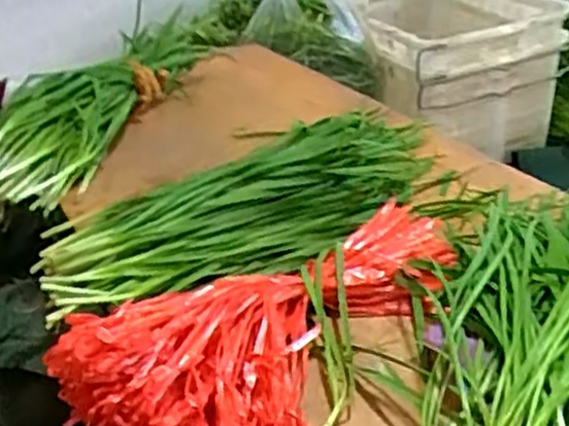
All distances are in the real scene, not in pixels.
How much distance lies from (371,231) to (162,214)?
21.4 cm

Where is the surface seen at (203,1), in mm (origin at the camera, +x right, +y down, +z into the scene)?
(-216, -564, 1945)

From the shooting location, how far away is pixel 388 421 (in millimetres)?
521

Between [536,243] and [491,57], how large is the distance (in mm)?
1289

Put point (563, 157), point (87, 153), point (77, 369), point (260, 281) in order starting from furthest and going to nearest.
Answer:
point (563, 157) > point (87, 153) > point (260, 281) > point (77, 369)

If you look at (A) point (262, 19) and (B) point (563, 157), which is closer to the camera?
(A) point (262, 19)

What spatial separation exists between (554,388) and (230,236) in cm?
36.1

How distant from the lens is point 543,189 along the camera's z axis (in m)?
0.757

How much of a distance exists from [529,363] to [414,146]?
1.462ft

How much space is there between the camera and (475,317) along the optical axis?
1.673 ft

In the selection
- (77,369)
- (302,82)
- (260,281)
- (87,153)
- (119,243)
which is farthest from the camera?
(302,82)

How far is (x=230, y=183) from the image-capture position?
2.510 feet

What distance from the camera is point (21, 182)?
881 millimetres

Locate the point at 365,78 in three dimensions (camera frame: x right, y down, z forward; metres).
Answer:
(0.200, -0.332, 1.799)

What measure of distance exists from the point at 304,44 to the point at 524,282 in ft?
4.192

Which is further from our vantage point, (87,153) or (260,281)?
(87,153)

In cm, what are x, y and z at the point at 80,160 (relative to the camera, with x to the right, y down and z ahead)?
(-24.7, -6.4, 87.9)

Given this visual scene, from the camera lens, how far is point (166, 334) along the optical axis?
0.522m

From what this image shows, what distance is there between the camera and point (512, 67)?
184.2 centimetres

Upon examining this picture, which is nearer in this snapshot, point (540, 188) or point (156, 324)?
point (156, 324)

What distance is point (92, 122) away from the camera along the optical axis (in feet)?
3.048

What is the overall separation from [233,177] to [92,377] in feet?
1.057

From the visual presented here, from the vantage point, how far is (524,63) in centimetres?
186.6
